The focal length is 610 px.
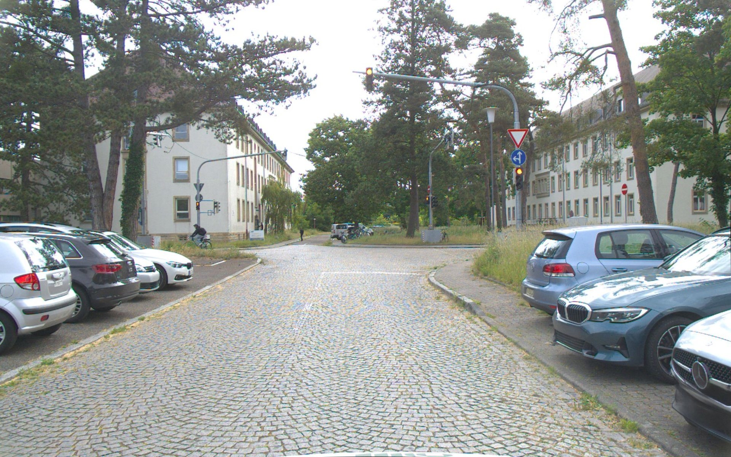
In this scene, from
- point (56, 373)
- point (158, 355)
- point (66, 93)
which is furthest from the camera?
point (66, 93)

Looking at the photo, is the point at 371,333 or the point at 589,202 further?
the point at 589,202

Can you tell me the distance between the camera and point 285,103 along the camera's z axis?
96.4ft

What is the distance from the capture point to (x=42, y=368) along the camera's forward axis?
7.26 meters

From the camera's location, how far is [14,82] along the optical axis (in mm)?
25187

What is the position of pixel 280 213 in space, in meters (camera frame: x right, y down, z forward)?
(-11.17, -1.32, 75.58)

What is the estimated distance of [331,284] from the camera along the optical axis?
53.0ft

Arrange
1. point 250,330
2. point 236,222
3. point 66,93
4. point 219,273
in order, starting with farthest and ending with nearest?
1. point 236,222
2. point 66,93
3. point 219,273
4. point 250,330

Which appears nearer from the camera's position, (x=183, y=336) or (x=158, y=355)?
(x=158, y=355)

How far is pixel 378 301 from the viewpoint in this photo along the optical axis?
12616mm

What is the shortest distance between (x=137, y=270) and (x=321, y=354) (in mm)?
5662

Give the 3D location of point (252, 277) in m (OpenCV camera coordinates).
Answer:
(-3.81, 1.60, 19.64)

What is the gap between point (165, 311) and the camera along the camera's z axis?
12.4 m

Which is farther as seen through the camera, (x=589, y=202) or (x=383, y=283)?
(x=589, y=202)

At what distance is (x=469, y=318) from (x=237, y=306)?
15.3 ft

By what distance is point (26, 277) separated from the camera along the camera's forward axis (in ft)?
25.9

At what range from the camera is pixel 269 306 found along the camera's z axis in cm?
1190

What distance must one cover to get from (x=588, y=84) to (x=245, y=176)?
4623 cm

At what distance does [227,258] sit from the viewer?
28261 millimetres

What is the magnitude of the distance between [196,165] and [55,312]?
164ft

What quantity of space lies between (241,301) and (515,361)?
7.40m

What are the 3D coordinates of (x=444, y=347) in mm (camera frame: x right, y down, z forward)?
(929, 1491, 7845)

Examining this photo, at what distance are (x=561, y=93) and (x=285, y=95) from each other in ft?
41.1
